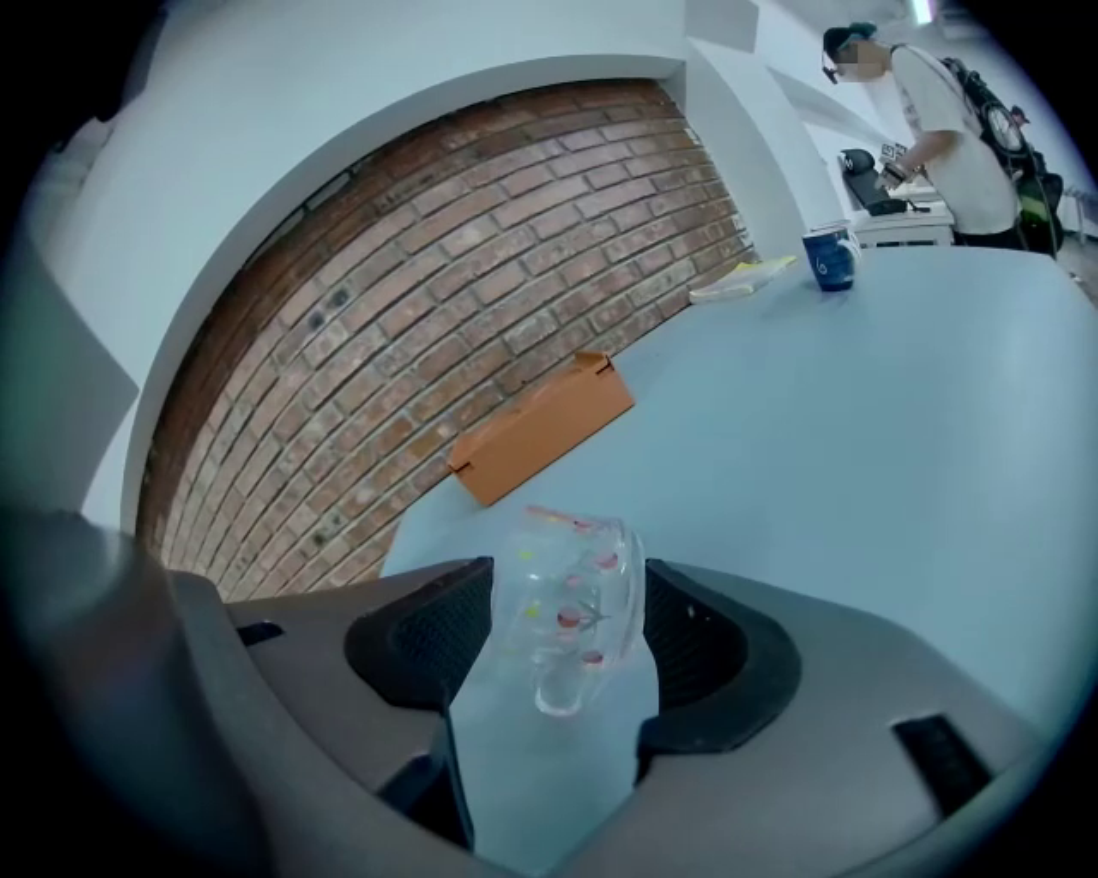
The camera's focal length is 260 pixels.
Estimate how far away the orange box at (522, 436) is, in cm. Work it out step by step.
Real size: about 23.5 cm
Opposite edges: (461, 480), (615, 372)
Size in the image = sqrt((615 - 461)^2 + (480 - 372)^2) = 188 px
Depth = focal length * real size / size in the image = 260 * 23.5 / 188 = 32.5 cm
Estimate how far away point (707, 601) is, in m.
0.055
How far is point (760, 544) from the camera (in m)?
0.123
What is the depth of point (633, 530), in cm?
18.5
